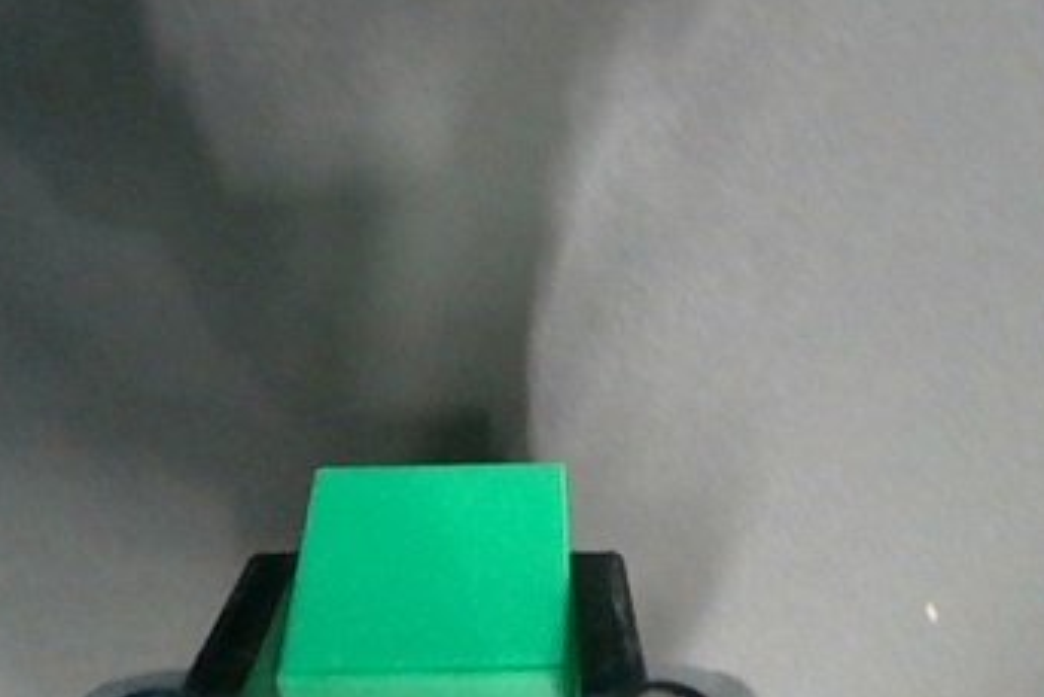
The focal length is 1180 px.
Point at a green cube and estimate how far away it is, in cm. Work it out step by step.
Location: (424, 668)
Opposite edges: (280, 661), (569, 650)
Span in the image = √((569 − 280)² + (661 − 650)²) = 289 px
Physical span ≈ 3.3 cm
Distance = focal length × physical span ÷ span in the image = 1180 × 3.3 ÷ 289 = 13.5 cm
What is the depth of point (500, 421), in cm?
19.6
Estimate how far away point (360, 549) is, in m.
0.150
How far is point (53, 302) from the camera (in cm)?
17.4
